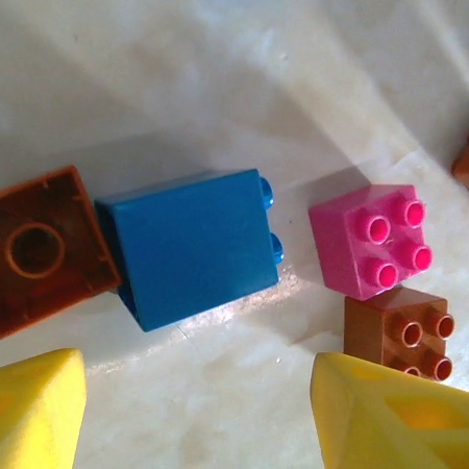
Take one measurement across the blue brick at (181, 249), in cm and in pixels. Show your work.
Actual span ≈ 3.9 cm
Edges: (117, 266), (269, 227)
Apparent span = √((269 - 117)² + (266 - 227)²) = 157 px
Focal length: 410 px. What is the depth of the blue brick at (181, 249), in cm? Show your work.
Distance = focal length · actual span / apparent span = 410 · 3.9 / 157 = 10.2 cm
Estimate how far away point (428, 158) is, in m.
0.166
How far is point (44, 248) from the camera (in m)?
0.104
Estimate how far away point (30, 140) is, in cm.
11.3
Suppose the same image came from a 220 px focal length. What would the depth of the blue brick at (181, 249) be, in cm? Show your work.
Distance = focal length · actual span / apparent span = 220 · 3.9 / 157 = 5.5 cm
